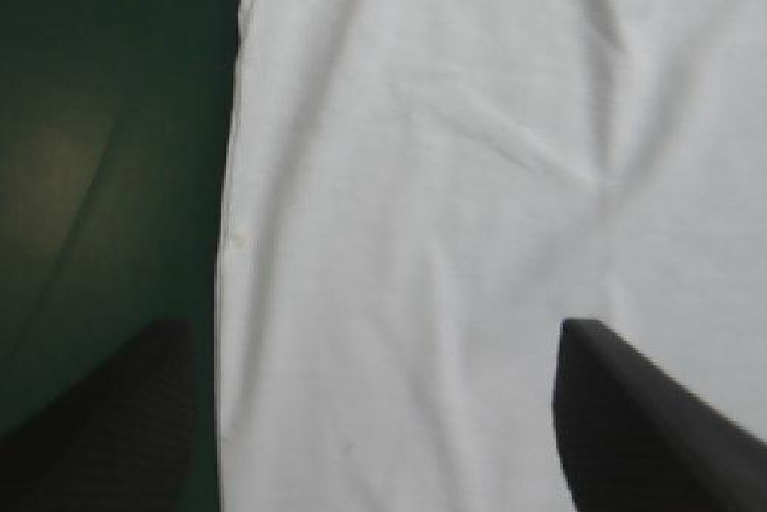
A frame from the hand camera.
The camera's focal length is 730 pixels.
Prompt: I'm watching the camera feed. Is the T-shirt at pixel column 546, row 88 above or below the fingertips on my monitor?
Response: above

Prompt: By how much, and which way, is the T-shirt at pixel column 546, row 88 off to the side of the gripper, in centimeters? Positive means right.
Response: 6.6

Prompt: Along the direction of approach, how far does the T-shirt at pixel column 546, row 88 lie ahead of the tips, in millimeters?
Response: 173

